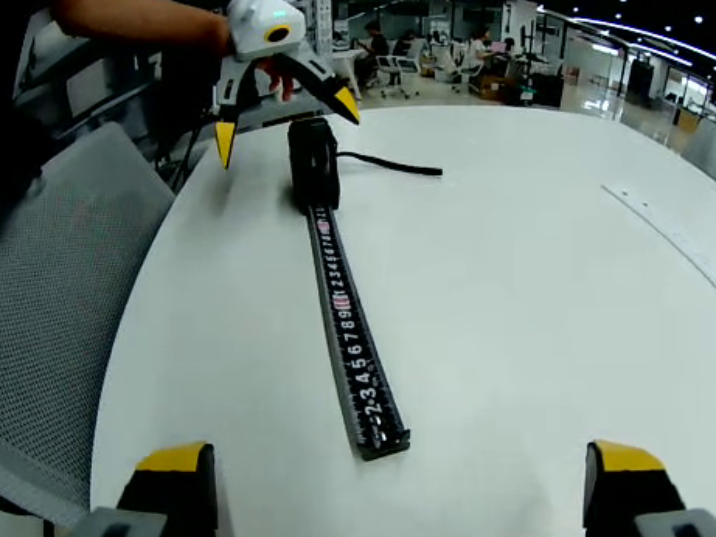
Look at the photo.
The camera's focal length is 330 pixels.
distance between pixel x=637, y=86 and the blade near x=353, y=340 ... 672.8 cm
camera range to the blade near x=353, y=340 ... 18.8 cm
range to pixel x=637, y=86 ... 351.4 cm
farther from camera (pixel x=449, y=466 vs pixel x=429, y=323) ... Pixel x=429, y=323
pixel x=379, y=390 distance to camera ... 16.0 cm
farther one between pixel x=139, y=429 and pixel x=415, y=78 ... Pixel x=415, y=78
